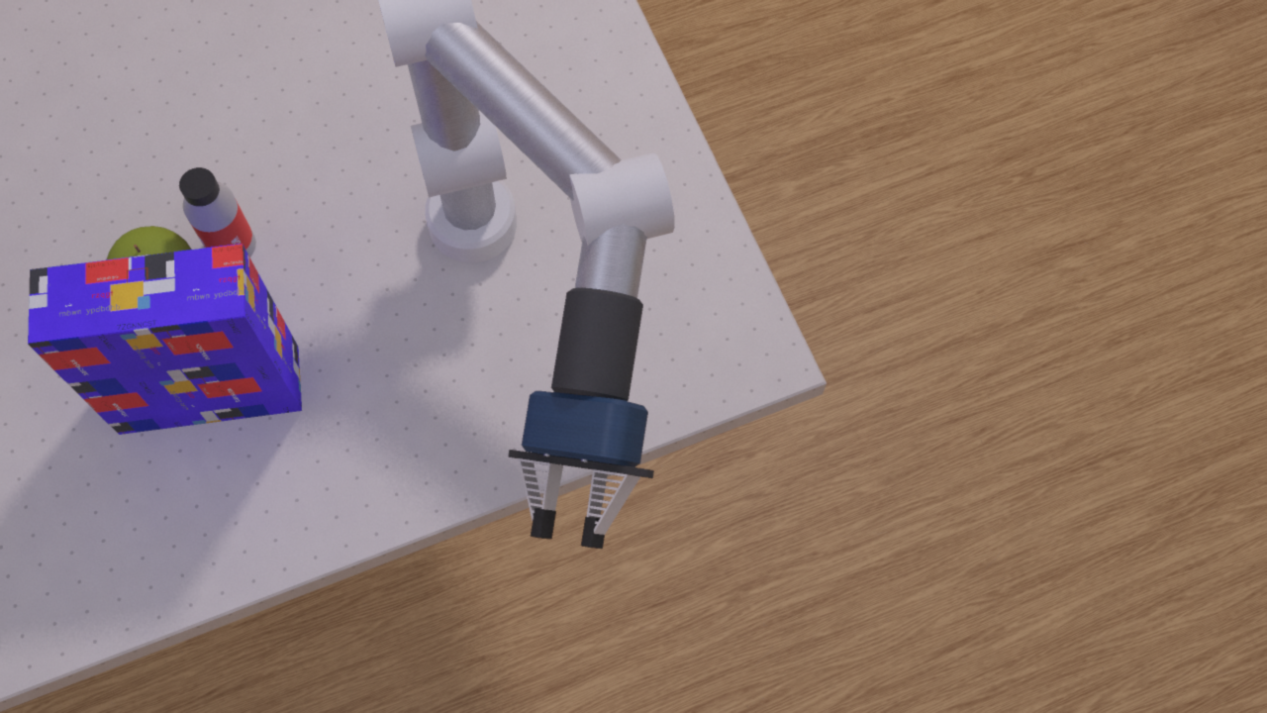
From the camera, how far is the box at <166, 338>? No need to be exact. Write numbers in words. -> thirty-nine inches
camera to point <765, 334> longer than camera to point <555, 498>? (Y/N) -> Y
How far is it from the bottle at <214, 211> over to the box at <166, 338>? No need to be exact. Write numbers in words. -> seven inches
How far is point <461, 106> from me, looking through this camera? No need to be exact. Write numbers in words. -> forty-two inches
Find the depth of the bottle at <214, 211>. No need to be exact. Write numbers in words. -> forty-five inches
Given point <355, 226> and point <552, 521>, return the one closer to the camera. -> point <552, 521>
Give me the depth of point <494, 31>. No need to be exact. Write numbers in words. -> fifty-two inches
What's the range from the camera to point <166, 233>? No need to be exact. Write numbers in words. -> forty-six inches
